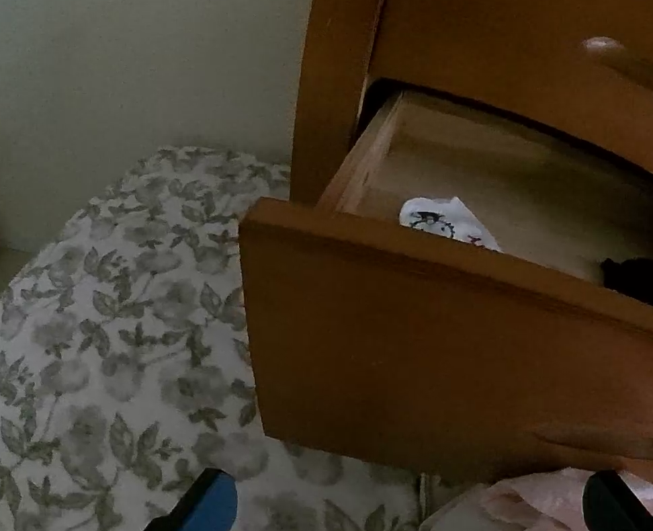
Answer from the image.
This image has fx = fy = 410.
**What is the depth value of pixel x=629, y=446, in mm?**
About 152 mm

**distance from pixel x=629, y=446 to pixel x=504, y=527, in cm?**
About 9.5 cm

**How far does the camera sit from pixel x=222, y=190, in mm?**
About 655 mm

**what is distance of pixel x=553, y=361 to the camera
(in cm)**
About 13.4 cm

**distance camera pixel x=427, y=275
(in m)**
About 0.128 m

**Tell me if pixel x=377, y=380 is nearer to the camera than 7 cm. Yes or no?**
No

